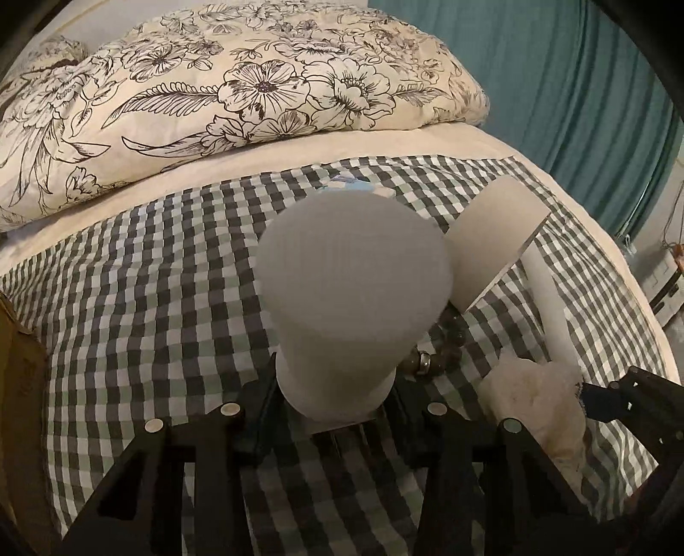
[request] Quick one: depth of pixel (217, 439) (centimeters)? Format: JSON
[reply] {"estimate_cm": 6.2}
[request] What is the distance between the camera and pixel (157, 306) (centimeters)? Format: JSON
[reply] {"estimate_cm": 13.6}
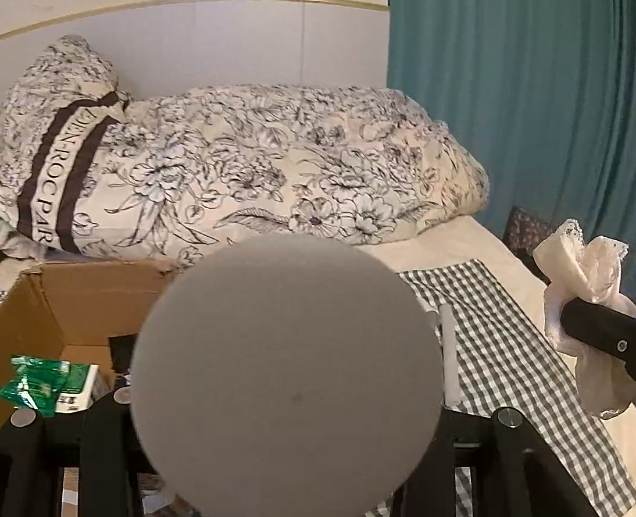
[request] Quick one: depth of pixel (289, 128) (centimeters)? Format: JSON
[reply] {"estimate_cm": 81.6}
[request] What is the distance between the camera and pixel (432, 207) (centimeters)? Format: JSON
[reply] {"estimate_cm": 77.5}
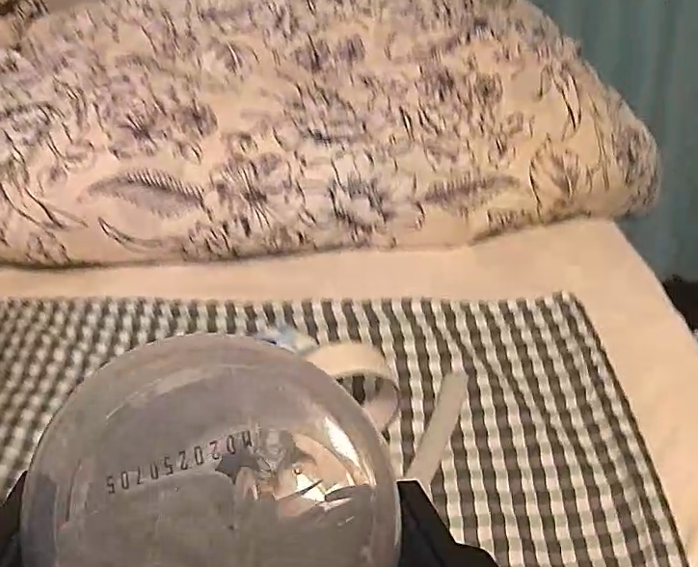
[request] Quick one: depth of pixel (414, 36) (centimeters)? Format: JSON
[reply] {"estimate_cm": 74.3}
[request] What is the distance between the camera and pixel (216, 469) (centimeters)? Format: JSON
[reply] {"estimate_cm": 8.2}
